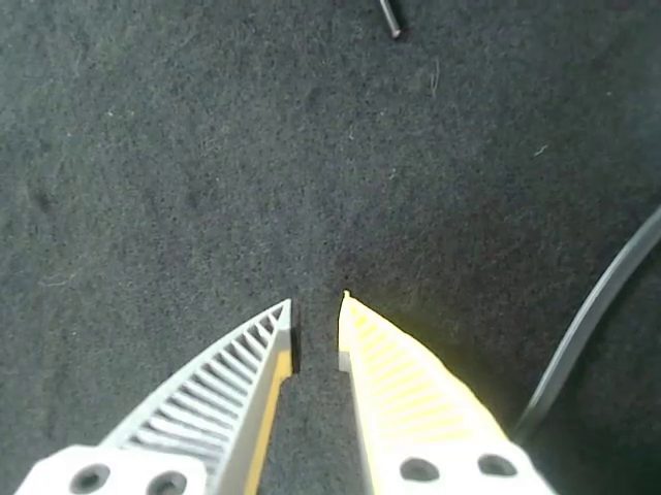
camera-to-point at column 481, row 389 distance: 12.6 centimetres
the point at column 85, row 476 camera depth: 7.2 centimetres
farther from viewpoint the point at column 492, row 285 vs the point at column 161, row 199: the point at column 161, row 199
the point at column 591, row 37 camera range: 11.9 centimetres
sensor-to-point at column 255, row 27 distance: 14.7 centimetres
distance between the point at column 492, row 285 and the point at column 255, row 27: 10.5 centimetres
